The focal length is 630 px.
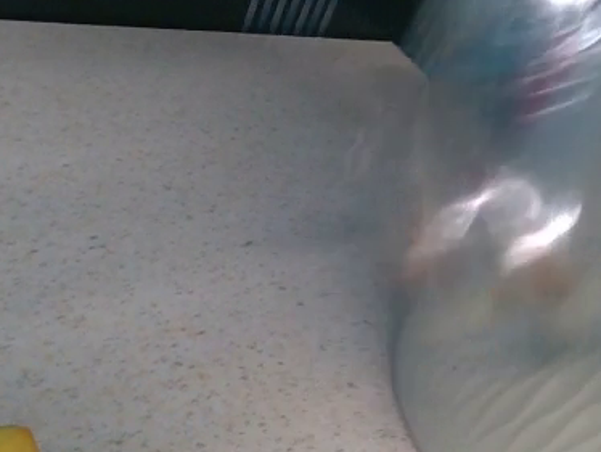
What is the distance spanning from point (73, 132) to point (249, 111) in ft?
0.555

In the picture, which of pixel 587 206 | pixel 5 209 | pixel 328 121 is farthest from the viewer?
pixel 328 121

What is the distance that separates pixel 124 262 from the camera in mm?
407

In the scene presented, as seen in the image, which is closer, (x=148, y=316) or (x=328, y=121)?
(x=148, y=316)

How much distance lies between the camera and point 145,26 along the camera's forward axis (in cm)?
62.9

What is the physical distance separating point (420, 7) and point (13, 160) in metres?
0.587

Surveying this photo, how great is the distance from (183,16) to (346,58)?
20.3 cm

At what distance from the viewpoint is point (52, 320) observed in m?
0.358

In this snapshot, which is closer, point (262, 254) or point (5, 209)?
point (5, 209)

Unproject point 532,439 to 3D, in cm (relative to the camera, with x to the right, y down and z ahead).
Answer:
(12.2, 11.2, 31.9)

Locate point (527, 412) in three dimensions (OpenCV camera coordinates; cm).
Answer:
(11.9, 9.7, 31.7)

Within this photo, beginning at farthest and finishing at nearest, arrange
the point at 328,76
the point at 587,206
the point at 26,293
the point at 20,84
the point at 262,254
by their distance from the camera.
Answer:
the point at 328,76, the point at 20,84, the point at 262,254, the point at 26,293, the point at 587,206

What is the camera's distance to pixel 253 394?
14.60 inches

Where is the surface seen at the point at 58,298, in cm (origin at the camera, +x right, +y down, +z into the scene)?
(-14.0, 4.2, 37.1)

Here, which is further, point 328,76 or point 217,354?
point 328,76

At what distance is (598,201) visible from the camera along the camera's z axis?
0.271 meters

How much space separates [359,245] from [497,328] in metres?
0.193

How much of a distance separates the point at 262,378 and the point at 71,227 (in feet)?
0.516

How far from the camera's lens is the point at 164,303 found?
1.298ft

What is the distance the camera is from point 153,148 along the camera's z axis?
19.60 inches

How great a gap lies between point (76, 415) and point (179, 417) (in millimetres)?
53

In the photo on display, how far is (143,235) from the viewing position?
0.428 meters

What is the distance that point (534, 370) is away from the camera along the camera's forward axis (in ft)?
1.018
